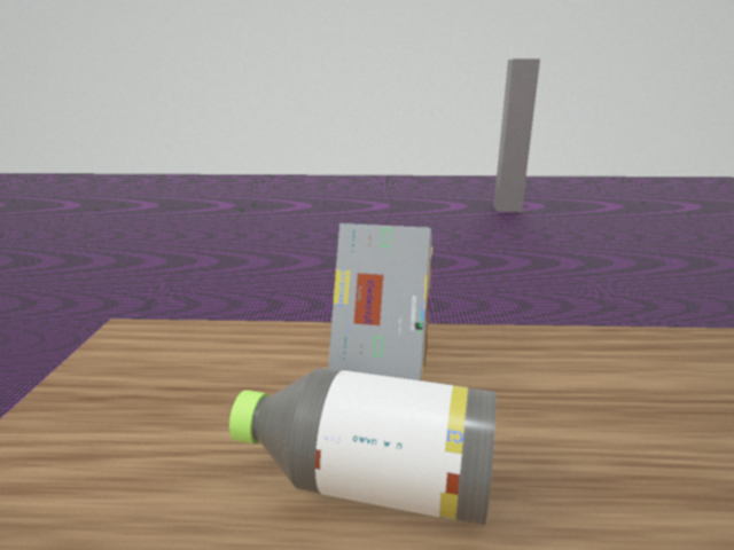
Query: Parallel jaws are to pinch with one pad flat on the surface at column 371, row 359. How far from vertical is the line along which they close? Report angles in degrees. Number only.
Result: 63
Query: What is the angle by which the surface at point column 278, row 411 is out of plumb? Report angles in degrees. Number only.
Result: 40
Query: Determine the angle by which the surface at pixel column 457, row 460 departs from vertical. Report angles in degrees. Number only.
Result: 34
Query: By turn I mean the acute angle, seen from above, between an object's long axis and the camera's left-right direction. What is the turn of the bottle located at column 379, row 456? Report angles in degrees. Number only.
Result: 14
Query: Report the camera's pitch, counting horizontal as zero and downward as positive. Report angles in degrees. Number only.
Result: 22
